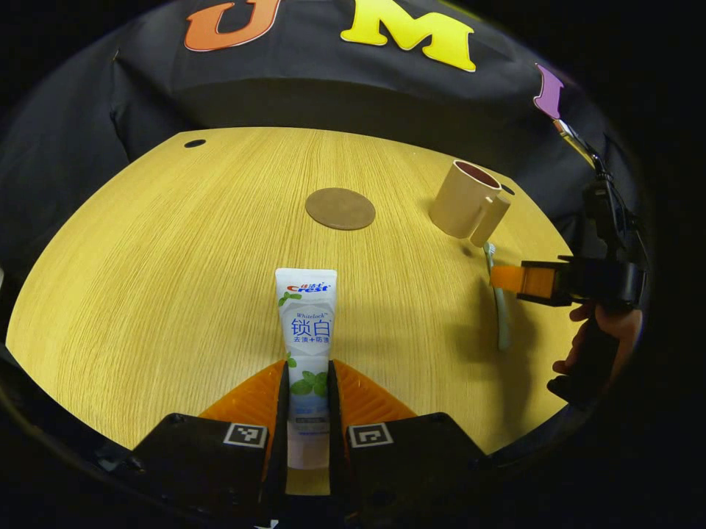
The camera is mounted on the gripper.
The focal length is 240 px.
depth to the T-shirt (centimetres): No T-shirt in this image.
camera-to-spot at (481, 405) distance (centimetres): 15.0
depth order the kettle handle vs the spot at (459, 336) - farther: Not in the image.
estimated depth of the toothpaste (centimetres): 12.0
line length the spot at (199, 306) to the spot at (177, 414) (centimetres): 12.8
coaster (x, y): (340, 209)
